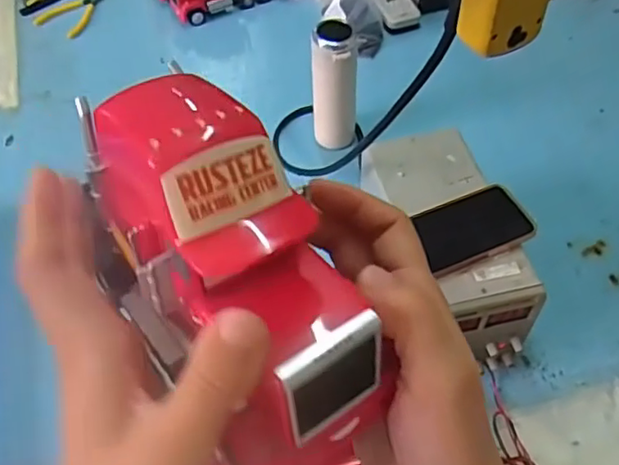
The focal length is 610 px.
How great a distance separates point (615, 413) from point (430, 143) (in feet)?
1.245

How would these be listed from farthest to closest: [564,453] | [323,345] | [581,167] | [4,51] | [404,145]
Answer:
[4,51] → [581,167] → [404,145] → [564,453] → [323,345]

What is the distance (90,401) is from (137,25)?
1.130 m

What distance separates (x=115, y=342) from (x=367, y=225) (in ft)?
0.363

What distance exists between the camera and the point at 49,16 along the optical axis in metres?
1.215

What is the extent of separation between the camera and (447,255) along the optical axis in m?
0.696

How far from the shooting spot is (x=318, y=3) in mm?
1223

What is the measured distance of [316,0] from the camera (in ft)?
4.054

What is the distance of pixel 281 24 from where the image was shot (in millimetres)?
1197

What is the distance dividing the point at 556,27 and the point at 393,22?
30.5 centimetres

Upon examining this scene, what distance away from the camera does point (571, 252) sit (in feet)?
2.762

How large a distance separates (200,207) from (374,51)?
3.252 feet

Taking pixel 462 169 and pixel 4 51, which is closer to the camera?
pixel 462 169

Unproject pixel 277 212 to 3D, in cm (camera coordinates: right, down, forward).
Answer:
(-1.1, -0.7, 20.8)

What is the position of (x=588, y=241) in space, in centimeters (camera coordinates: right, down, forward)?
(38.7, 1.3, 85.1)

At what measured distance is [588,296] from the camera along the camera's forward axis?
79.2 centimetres

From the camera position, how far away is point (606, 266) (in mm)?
828

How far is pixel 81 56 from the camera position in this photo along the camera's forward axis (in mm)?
1156

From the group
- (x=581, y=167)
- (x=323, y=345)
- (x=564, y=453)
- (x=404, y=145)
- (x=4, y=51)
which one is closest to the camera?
(x=323, y=345)

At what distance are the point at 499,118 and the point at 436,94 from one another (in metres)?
0.122

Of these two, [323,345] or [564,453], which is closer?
[323,345]

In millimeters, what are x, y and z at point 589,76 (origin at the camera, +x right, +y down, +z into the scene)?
(481, -267, 1052)
